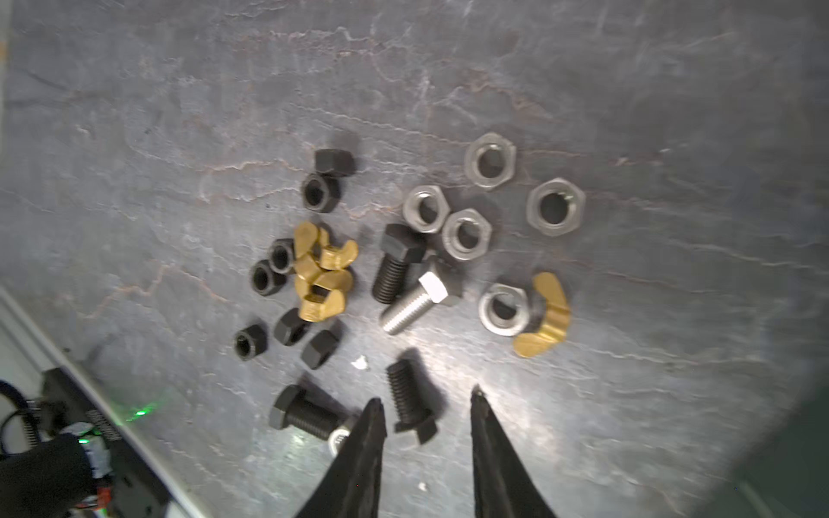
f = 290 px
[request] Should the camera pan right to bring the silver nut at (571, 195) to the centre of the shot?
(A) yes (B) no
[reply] A
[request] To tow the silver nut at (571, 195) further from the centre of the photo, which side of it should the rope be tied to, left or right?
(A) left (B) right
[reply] B
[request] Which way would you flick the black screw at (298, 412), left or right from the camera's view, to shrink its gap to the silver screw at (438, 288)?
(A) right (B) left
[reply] A
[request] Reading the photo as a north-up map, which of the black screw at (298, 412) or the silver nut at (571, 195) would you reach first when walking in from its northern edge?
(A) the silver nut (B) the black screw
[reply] A
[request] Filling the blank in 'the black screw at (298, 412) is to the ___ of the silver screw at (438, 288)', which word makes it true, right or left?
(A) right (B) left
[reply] B
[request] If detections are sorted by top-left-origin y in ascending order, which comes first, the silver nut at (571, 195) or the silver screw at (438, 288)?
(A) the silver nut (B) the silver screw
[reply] A
